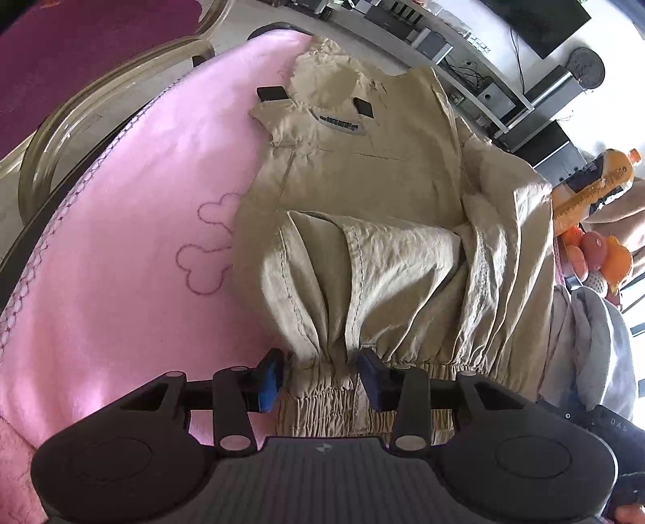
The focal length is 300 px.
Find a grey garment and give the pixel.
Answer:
(593, 343)

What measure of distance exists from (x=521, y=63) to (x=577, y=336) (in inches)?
92.36

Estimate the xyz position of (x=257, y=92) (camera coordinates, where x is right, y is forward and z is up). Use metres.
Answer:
(-0.060, 0.227, 0.173)

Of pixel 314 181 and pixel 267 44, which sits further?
pixel 267 44

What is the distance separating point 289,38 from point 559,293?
0.550 m

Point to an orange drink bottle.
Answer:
(593, 181)

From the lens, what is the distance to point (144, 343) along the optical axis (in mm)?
120

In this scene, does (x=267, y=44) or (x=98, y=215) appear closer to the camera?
(x=98, y=215)

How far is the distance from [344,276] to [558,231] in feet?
1.857

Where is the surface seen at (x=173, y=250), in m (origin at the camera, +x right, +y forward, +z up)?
(-0.080, 0.145, 0.018)

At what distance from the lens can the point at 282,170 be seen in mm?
204

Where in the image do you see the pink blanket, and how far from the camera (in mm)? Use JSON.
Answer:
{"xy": [121, 242], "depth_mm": 132}

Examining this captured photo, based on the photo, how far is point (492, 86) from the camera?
1.576m

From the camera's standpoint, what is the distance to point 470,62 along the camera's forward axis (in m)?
1.585

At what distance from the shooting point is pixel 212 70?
21.7cm

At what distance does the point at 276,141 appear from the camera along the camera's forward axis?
0.210 m

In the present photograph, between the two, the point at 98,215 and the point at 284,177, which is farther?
the point at 284,177

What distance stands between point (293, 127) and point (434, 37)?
2.061 meters

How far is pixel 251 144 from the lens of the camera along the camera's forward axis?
201mm

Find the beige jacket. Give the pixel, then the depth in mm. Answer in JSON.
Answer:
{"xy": [363, 194], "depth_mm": 238}

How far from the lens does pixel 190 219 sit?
0.157 meters
